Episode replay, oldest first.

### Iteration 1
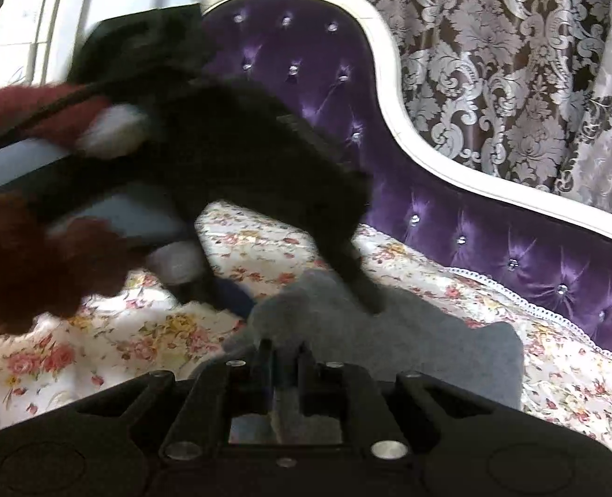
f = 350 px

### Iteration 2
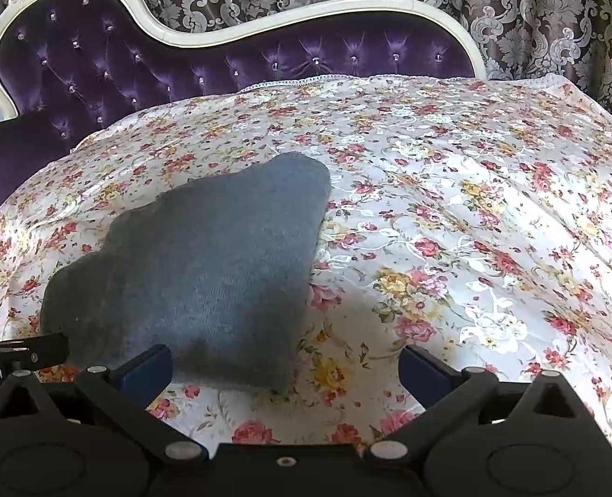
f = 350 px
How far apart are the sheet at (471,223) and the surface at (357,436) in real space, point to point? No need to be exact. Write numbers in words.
ten inches
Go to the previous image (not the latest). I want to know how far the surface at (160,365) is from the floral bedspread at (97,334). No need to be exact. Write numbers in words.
two inches
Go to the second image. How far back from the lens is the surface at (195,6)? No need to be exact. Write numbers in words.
twenty-seven inches
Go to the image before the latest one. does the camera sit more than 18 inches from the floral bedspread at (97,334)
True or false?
false
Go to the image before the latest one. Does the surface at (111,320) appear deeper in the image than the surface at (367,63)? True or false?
false
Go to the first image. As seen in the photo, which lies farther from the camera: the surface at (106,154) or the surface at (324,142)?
the surface at (324,142)
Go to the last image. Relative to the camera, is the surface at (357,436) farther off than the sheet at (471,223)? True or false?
false
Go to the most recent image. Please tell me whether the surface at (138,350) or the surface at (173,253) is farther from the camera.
the surface at (173,253)
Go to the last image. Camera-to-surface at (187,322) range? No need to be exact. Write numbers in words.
seven inches
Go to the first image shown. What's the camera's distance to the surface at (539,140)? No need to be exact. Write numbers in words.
nineteen inches
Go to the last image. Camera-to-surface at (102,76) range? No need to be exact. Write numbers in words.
twenty-eight inches
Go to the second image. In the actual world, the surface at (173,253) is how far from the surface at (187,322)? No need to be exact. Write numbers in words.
three inches
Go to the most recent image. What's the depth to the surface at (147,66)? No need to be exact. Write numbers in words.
twenty-nine inches
